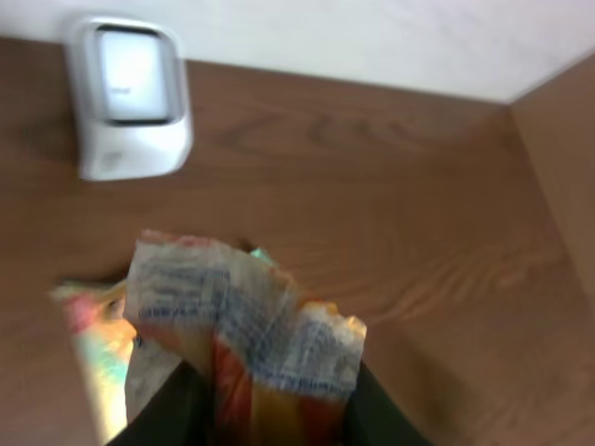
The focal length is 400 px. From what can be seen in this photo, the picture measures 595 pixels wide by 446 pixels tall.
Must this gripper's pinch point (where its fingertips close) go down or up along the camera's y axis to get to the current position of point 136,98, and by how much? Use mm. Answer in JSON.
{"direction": "up", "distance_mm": 143}

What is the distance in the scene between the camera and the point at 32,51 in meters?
0.368

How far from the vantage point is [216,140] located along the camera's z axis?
456 mm

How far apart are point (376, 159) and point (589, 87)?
0.495 m

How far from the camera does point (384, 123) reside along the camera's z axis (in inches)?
25.22

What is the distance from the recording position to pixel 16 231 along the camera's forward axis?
31.6 cm

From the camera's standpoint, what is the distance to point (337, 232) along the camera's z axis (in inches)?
20.32

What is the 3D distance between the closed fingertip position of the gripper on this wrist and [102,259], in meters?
0.304

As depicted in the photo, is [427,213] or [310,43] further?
[427,213]

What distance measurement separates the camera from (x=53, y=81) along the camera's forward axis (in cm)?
37.1

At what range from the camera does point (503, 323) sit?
649 millimetres

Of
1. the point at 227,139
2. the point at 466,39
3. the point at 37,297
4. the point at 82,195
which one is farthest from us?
the point at 466,39

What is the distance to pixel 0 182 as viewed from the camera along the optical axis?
32.0 centimetres

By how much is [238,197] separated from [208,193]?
0.036m

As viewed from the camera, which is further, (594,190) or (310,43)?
(594,190)

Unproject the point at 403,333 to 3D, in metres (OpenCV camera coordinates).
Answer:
(0.134, 0.141, 0.525)

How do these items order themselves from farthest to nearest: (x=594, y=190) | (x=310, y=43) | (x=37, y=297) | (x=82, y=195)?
(x=594, y=190) > (x=310, y=43) > (x=82, y=195) > (x=37, y=297)

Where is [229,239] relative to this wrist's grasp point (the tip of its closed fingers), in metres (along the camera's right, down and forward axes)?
(-0.064, -0.016, 0.332)

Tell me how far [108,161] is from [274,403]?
1.062 ft

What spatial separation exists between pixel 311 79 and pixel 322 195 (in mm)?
178

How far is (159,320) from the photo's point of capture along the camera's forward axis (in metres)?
0.078

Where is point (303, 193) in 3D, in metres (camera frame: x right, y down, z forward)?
(0.006, -0.036, 0.503)

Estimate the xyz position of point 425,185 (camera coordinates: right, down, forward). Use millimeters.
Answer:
(199, -59, 649)

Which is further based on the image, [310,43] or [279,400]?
[310,43]

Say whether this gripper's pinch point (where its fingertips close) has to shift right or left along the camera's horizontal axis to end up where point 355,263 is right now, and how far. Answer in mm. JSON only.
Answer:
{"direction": "right", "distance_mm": 80}

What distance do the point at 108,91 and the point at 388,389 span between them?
0.436m

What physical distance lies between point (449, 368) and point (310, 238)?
26.4 centimetres
